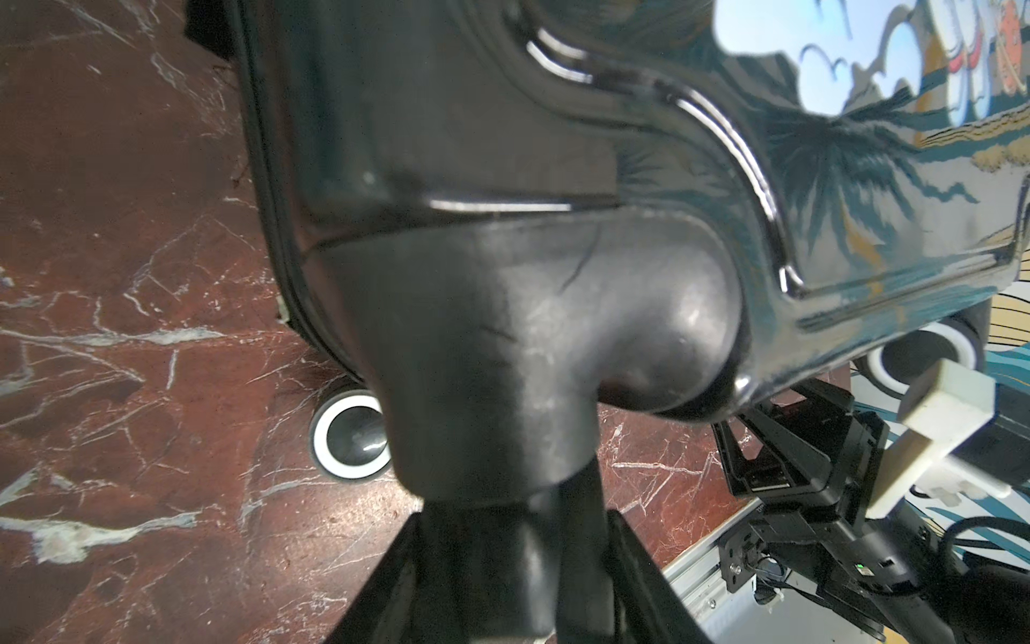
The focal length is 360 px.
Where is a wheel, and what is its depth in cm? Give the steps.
Location: (348, 430)
Edges: (338, 391), (356, 480)
Apparent span = sqrt((356 - 338)**2 + (480 - 391)**2) = 91 px
Actual span ~ 5.7 cm
Depth = focal length * actual span / apparent span = 360 * 5.7 / 91 = 22.5 cm
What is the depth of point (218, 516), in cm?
22.3
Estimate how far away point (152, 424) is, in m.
0.207
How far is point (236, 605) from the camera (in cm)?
22.9
